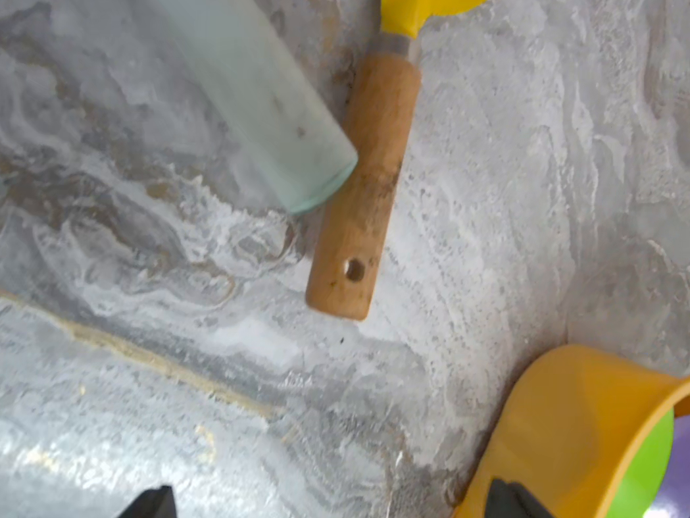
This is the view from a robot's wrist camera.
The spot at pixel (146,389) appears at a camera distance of 14.4 centimetres.
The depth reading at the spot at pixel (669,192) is 26.2 centimetres.
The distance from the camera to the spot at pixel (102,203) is 12.5 centimetres.
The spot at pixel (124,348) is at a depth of 13.8 centimetres.
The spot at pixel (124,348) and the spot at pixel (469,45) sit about 16.1 centimetres from each other.
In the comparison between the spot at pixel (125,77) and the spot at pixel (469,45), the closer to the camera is the spot at pixel (125,77).
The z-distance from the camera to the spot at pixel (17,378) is 12.5 centimetres.
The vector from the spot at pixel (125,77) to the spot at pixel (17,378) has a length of 8.6 centimetres.
